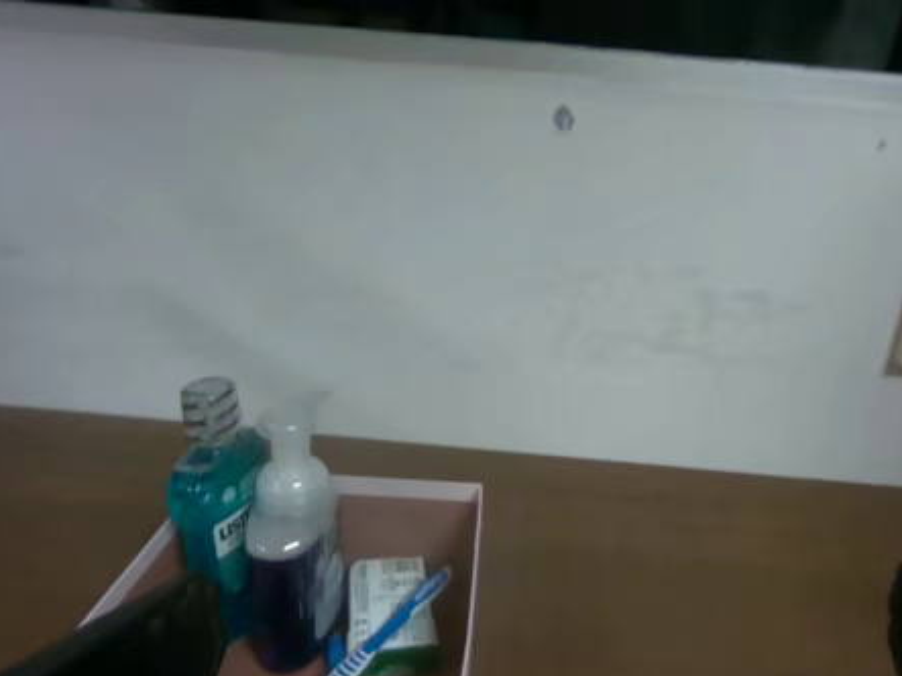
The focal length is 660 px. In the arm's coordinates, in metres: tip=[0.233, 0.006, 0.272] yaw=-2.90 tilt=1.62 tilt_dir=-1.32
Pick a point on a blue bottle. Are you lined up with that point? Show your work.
Blue bottle: at (216, 467)
Where the gripper would land if lowered straight down: below the picture
Gap right in the picture ≈ -0.181 m
Gap up in the picture ≈ 0.261 m
Picture right, in the arm's axes = (cos(yaw), sin(yaw)) = (cos(-2.90), sin(-2.90)) = (-0.971, -0.239)
Picture up, in the arm's axes = (-sin(yaw), cos(yaw)) = (0.239, -0.971)
Move = gap right × picture right + gap up × picture up = -0.181 × (-0.971, -0.239) + 0.261 × (0.239, -0.971) = (0.238, -0.210) m
Goal = tip + move = (0.233, 0.006) + (0.238, -0.210) = (0.471, -0.204) m
Length of the move = √(0.238² + (-0.210)²) = 0.317 m
Lined up (within 0.02 m)? 0.317 ≥ 0.02, so no
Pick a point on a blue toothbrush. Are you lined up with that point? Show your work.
Blue toothbrush: at (420, 597)
Where the gripper would land if lowered straight down: below the picture
Gap right in the picture ≈ -0.062 m
Gap up in the picture ≈ 0.273 m
Picture right, in the arm's axes = (cos(yaw), sin(yaw)) = (cos(-2.90), sin(-2.90)) = (-0.971, -0.239)
Picture up, in the arm's axes = (-sin(yaw), cos(yaw)) = (0.239, -0.971)
Move = gap right × picture right + gap up × picture up = -0.062 × (-0.971, -0.239) + 0.273 × (0.239, -0.971) = (0.125, -0.250) m
Goal = tip + move = (0.233, 0.006) + (0.125, -0.250) = (0.358, -0.244) m
Length of the move = √(0.125² + (-0.250)²) = 0.280 m
Lined up (within 0.02 m)? 0.280 ≥ 0.02, so no
